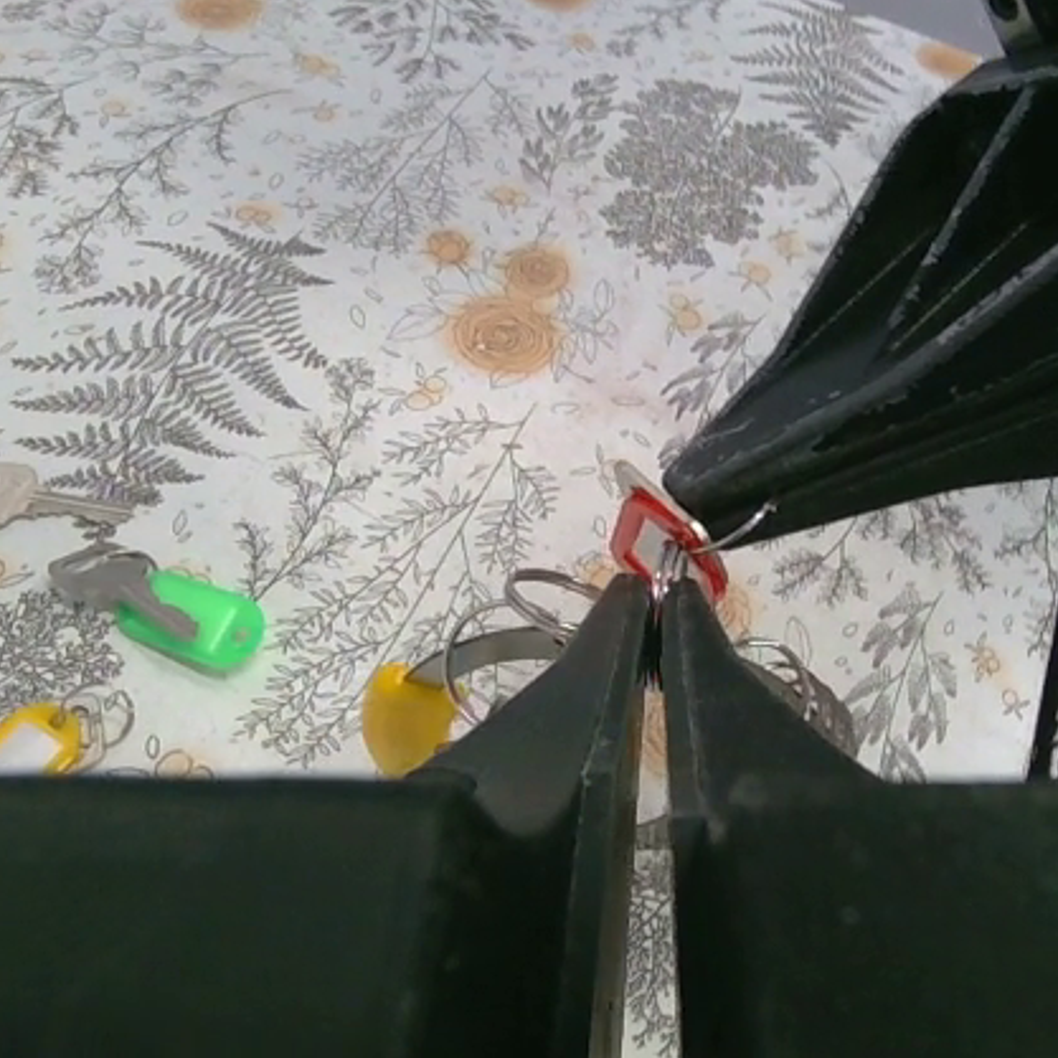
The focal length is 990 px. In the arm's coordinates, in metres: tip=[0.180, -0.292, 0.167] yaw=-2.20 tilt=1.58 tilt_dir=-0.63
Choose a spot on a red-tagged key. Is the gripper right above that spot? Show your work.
Red-tagged key: at (653, 523)
Going straight down, the gripper lands at: (551, 905)
Error right in the picture: about 0.000 m
Error up in the picture: about 0.010 m
Picture right, in the arm's axes = (cos(yaw), sin(yaw)) = (cos(-2.20), sin(-2.20)) = (-0.589, -0.808)
Picture up, in the arm's axes = (-sin(yaw), cos(yaw)) = (0.808, -0.589)
Move = error right * picture right + error up * picture up = 0.000 * (-0.589, -0.808) + 0.010 * (0.808, -0.589) = (0.008, -0.006) m
New position = tip + move = (0.180, -0.292) + (0.008, -0.006) = (0.188, -0.298) m
Length of the move = sqrt(0.008^2 + (-0.006)^2) = 0.010 m
Lined up (within 0.02 m)? 0.010 < 0.02, so yes
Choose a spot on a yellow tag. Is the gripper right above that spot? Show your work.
Yellow tag: at (39, 739)
Going straight down, the gripper lands at: (551, 905)
Error right in the picture: about -0.140 m
Error up in the picture: about 0.033 m
Picture right, in the arm's axes = (cos(yaw), sin(yaw)) = (cos(-2.20), sin(-2.20)) = (-0.589, -0.808)
Picture up, in the arm's axes = (-sin(yaw), cos(yaw)) = (0.808, -0.589)
Move = error right * picture right + error up * picture up = -0.140 * (-0.589, -0.808) + 0.033 * (0.808, -0.589) = (0.109, 0.094) m
New position = tip + move = (0.180, -0.292) + (0.109, 0.094) = (0.289, -0.198) m
Length of the move = sqrt(0.109^2 + 0.094^2) = 0.144 m
Lined up (within 0.02 m)? 0.144 >= 0.02, so no
